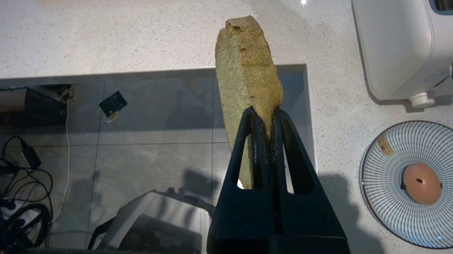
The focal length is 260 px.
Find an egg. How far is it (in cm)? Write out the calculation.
Pixel: (420, 180)
Edges: (414, 163), (429, 204)
Span in pixels = √((429 − 414)² + (204 − 163)²) = 44 px
True span ≈ 5.7 cm
Distance = focal length × true span ÷ span in pixels = 260 × 5.7 ÷ 44 = 33.7 cm
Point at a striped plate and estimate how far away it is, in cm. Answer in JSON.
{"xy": [436, 226], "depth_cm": 36.9}
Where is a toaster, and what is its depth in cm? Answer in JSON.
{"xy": [426, 20], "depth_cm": 28.2}
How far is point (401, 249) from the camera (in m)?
0.378
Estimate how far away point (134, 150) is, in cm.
129.6
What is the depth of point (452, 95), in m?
0.425
